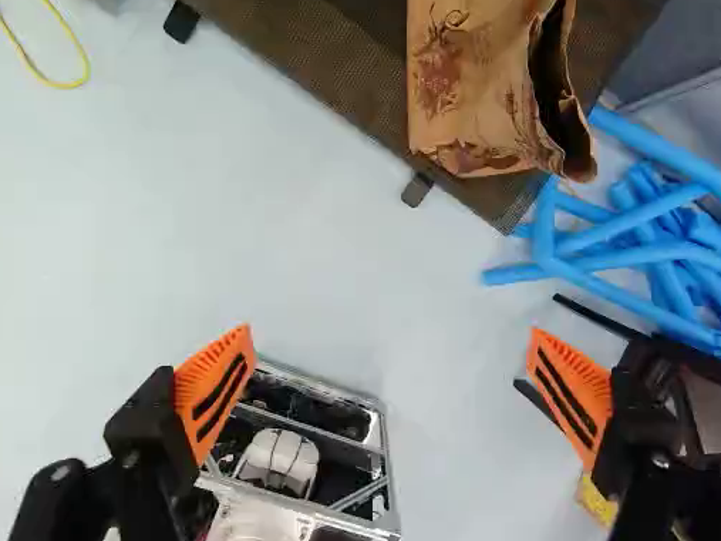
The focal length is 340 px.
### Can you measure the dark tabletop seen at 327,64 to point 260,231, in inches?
about 29.8 inches

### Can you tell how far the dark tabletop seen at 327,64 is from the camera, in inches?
about 19.3 inches

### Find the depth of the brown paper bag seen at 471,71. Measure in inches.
about 15.0 inches

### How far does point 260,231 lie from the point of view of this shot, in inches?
about 46.1 inches

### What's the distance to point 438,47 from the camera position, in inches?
about 16.0 inches

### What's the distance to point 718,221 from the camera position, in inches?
about 41.1 inches

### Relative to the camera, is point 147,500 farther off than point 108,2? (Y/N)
N

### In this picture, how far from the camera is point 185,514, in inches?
about 25.9 inches

